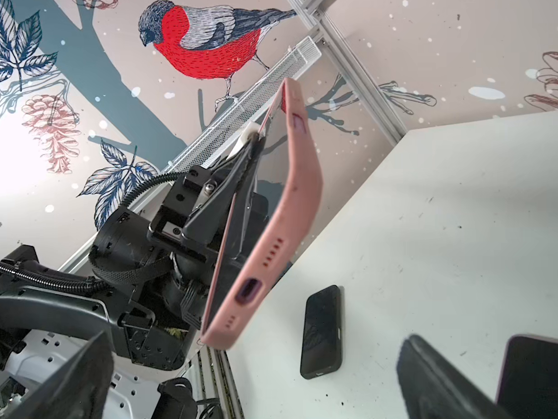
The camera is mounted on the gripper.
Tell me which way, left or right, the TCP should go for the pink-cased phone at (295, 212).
right
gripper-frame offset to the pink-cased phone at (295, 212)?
right 0.5 inches, up 1.7 inches and forward 0.3 inches
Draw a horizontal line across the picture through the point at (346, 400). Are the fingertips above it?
yes
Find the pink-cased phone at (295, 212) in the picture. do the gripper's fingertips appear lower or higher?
lower
